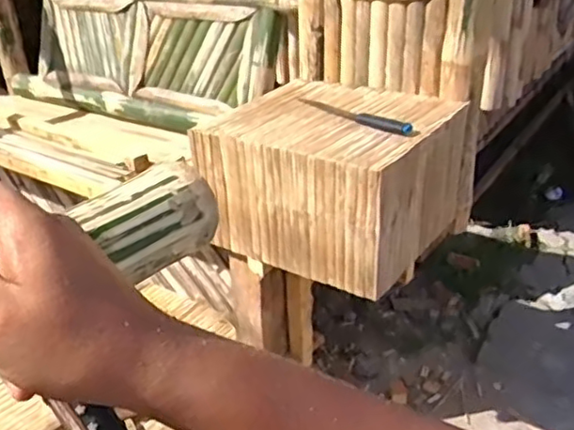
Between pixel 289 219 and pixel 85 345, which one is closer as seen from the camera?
pixel 85 345

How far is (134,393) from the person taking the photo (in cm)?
26.1

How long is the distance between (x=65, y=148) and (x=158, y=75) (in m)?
0.409

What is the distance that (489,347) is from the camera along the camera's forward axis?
2.361m

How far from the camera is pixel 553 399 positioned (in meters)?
1.992

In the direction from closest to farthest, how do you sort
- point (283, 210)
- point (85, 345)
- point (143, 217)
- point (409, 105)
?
1. point (85, 345)
2. point (143, 217)
3. point (283, 210)
4. point (409, 105)

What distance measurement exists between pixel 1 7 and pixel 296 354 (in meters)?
1.834

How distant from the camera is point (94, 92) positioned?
7.583 feet

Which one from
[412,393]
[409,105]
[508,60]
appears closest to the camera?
[409,105]

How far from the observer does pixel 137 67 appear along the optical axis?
2.171 meters

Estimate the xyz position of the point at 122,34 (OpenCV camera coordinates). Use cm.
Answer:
(-58.7, -64.5, 219.2)

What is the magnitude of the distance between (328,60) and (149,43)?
0.759 meters

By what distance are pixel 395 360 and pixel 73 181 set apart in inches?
46.95

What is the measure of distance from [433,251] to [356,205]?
1601mm

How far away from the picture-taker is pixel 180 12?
201.6 centimetres

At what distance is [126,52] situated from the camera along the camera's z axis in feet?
7.195

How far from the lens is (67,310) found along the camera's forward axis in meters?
0.248

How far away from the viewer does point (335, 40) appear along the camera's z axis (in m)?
1.632

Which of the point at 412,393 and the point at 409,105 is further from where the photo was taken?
the point at 412,393

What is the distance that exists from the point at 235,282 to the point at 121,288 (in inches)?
55.99

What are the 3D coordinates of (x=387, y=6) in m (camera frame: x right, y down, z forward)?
(0.239, -0.503, 1.514)

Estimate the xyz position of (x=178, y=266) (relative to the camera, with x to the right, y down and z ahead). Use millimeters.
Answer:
(-365, 168, 2073)

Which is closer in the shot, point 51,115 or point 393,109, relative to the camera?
point 393,109
